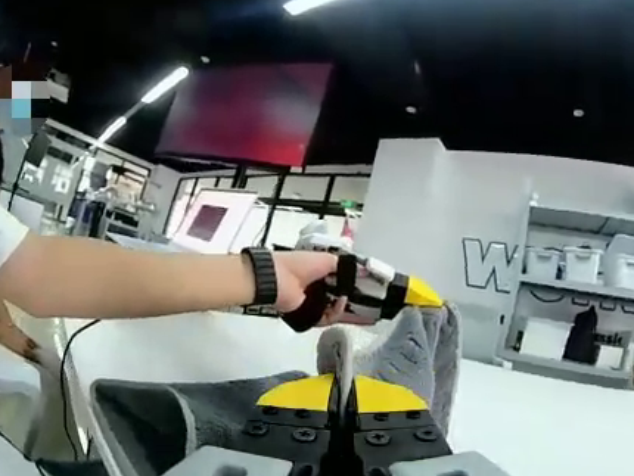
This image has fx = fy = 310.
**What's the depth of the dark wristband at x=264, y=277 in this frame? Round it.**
About 0.3 m

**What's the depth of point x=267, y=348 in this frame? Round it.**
About 0.6 m

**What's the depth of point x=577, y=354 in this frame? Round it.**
About 1.6 m

